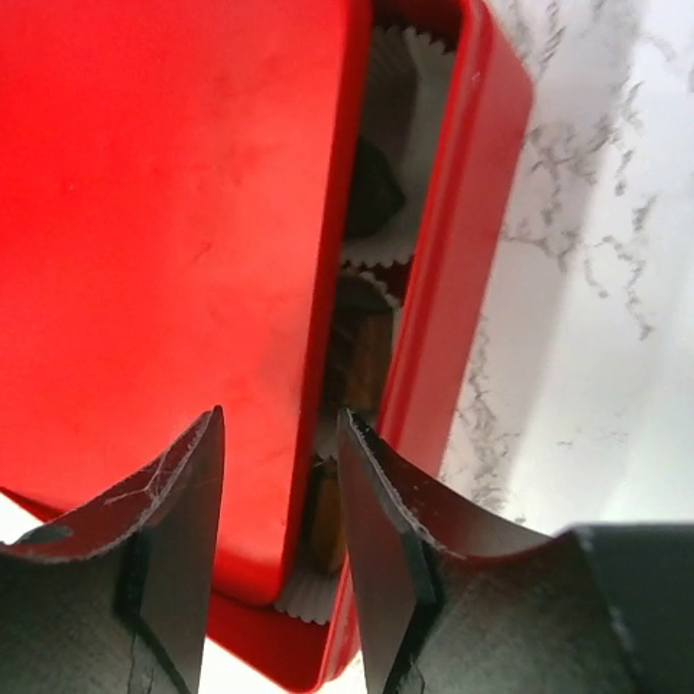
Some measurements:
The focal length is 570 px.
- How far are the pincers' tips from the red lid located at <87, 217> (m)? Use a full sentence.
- From the fingertips, the distance to the red lid located at <87, 217> comes to 0.103 metres.
